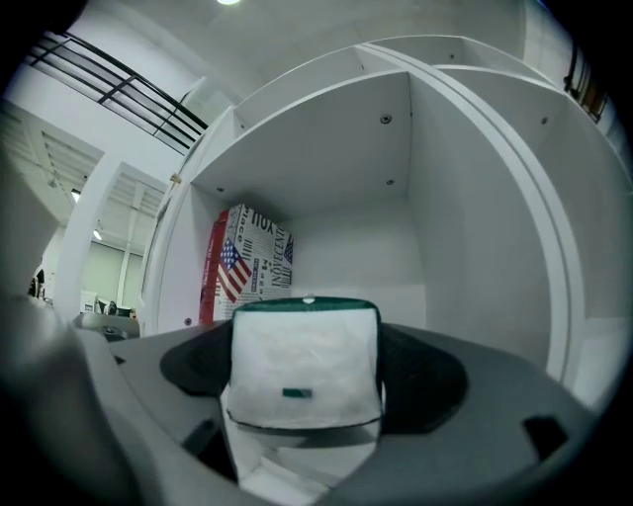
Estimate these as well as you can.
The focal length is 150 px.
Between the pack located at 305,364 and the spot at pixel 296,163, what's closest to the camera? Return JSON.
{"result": "pack located at 305,364"}

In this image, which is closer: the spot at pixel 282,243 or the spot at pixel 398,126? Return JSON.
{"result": "spot at pixel 398,126"}

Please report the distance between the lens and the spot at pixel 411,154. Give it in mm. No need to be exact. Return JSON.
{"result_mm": 175}

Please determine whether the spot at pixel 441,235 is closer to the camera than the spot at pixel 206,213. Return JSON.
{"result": true}

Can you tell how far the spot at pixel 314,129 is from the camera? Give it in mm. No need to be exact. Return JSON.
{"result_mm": 166}

